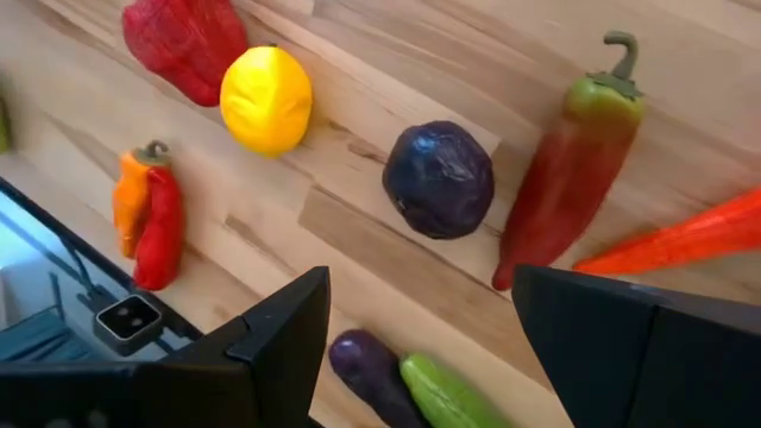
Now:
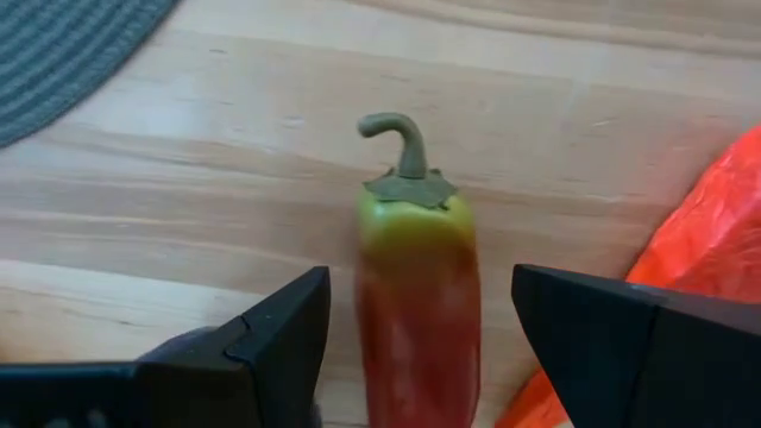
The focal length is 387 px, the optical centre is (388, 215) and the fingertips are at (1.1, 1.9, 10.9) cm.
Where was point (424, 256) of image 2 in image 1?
[606, 129]
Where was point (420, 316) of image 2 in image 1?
[584, 163]
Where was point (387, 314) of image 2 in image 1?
[561, 154]
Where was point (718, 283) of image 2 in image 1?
out of view
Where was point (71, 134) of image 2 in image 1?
out of view
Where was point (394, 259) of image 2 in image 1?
[588, 120]
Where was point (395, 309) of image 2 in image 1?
[570, 152]
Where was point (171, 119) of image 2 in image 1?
out of view
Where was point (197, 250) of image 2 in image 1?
[455, 85]
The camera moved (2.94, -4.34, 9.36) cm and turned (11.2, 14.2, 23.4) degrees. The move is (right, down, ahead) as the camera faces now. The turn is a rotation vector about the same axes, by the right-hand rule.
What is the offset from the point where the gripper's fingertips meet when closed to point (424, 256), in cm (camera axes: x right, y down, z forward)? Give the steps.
Match in image 1: (606, 129)
Lens distortion: small
Corrected for the turn = (606, 129) rotated by (-11.2, -14.2, -23.4) degrees = (460, 157)
Disparity in y = 157 - 256 = -99 px
Pixels from centre = 157 - 215 = -58 px
Depth = (focal length * move down - pixels from centre * move ahead) / disparity = (387 * (-4.34) - (-58) * 9.36) / (-99) = (-1679.58 - (-542.88)) / (-99) = -1136.7 / (-99) = 11.5 cm
Right of the camera = (x - centre x) * depth / focal length = (424 - 388) * 11.5 / 387 = 1.1 cm
Down from the camera = (y - centre y) * depth / focal length = (256 - 215) * 11.5 / 387 = 1.2 cm
From the fingertips = (right, down, depth) - fingertips = (1.1, 1.2, 11.5) - (1.1, 1.9, 10.9) = (0.0, -0.7, 0.6) cm
Between the fingers? maybe
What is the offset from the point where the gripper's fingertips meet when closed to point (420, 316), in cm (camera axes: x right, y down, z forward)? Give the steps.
Match in image 1: (584, 163)
Lens distortion: small
Corrected for the turn = (584, 163) rotated by (-11.2, -14.2, -23.4) degrees = (456, 190)
Disparity in y = 190 - 316 = -126 px
Pixels from centre = 190 - 215 = -25 px
Depth = (focal length * move down - pixels from centre * move ahead) / disparity = (387 * (-4.34) - (-25) * 9.36) / (-126) = (-1679.58 - (-234)) / (-126) = -1445.58 / (-126) = 11.5 cm
Right of the camera = (x - centre x) * depth / focal length = (420 - 388) * 11.5 / 387 = 1.0 cm
Down from the camera = (y - centre y) * depth / focal length = (316 - 215) * 11.5 / 387 = 3.0 cm
From the fingertips = (right, down, depth) - fingertips = (1.0, 3.0, 11.5) - (1.1, 1.9, 10.9) = (-0.1, 1.1, 0.6) cm
Between the fingers? maybe
